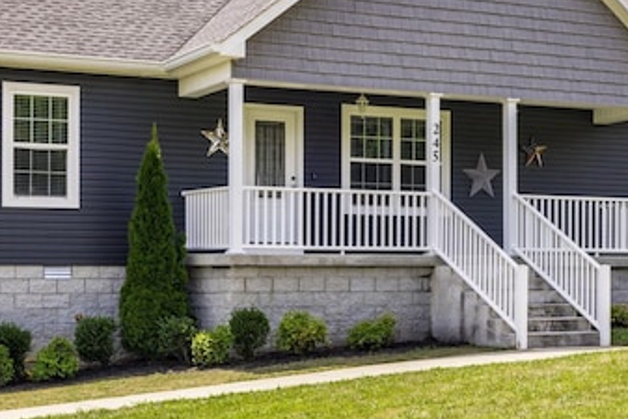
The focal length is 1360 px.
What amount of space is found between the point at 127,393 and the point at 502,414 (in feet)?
16.0

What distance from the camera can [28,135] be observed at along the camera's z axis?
17819 millimetres

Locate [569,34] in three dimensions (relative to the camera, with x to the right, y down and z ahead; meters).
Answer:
(3.69, -2.53, 19.69)

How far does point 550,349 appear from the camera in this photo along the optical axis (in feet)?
55.4

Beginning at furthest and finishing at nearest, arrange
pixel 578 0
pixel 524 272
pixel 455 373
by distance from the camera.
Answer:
pixel 578 0 > pixel 524 272 > pixel 455 373

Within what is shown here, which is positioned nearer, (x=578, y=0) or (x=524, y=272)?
(x=524, y=272)

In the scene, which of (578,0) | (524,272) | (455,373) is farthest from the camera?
(578,0)

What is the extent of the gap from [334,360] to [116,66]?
16.2 ft

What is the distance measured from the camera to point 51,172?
59.0 ft

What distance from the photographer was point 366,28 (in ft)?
59.6

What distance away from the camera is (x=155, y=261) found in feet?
57.3

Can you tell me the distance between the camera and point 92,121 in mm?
18189

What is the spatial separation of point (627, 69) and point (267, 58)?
19.2 feet

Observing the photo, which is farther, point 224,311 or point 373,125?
point 373,125

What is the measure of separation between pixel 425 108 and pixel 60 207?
574cm

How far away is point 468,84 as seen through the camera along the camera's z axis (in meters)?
18.9

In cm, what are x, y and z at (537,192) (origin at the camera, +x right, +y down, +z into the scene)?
(357, -27, 2183)

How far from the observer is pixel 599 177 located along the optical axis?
2251 centimetres

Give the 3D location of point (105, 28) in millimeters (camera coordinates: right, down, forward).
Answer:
(-2901, -2513, 18681)

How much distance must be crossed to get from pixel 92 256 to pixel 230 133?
263 centimetres

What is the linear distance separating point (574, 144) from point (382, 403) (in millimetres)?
10938

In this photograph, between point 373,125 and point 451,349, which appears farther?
point 373,125

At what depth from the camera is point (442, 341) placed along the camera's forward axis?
18092mm
